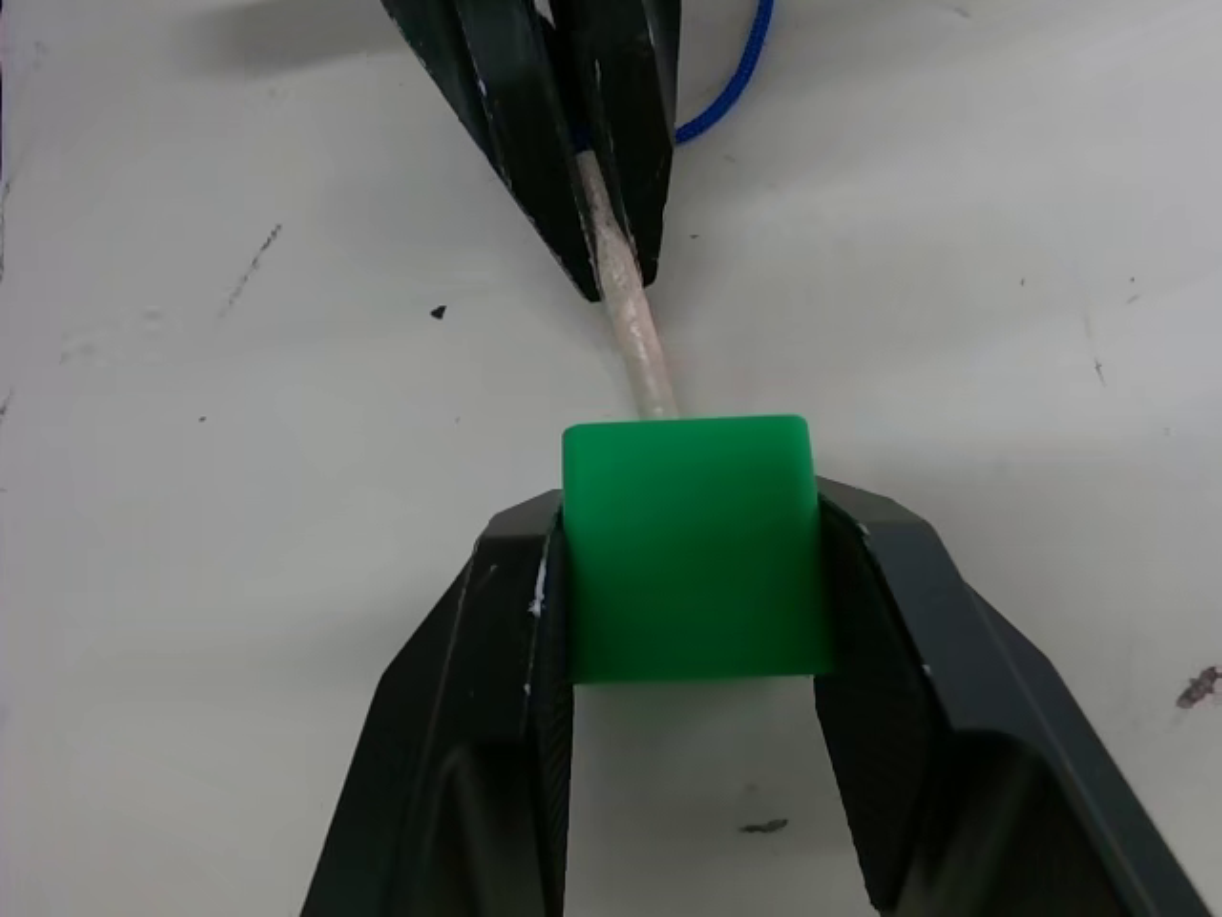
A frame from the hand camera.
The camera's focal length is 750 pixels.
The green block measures 26 mm across.
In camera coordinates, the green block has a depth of 80 mm.
